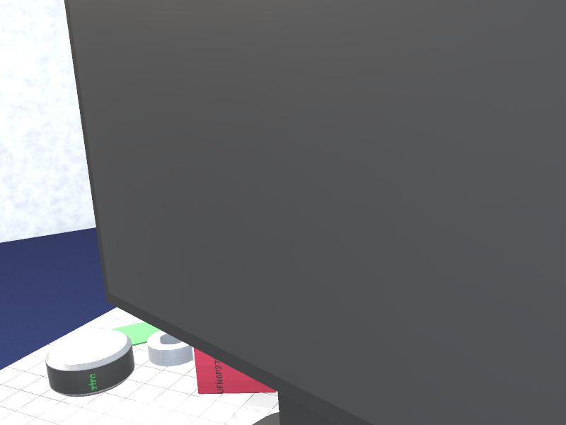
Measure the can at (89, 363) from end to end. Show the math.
Real span ≈ 8.2 cm
Opposite edges: (47, 370), (133, 356)
Span in the image = sqrt((133 - 47)^2 + (370 - 356)^2) = 87 px
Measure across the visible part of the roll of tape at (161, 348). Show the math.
Real span ≈ 5.0 cm
Opposite edges: (147, 341), (186, 362)
Span in the image = sqrt((186 - 147)^2 + (362 - 341)^2) = 44 px
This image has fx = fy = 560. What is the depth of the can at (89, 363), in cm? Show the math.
Distance = focal length * real span / span in the image = 560 * 8.2 / 87 = 52.8 cm
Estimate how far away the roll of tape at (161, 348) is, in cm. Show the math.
Distance = focal length * real span / span in the image = 560 * 5.0 / 44 = 63.6 cm
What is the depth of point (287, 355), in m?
0.339
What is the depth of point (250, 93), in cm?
31.6
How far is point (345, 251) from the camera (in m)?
0.287
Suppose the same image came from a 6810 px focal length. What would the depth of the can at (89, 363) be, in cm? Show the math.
Distance = focal length * real span / span in the image = 6810 * 8.2 / 87 = 641.9 cm
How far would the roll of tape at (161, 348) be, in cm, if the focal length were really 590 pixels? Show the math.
Distance = focal length * real span / span in the image = 590 * 5.0 / 44 = 67.0 cm
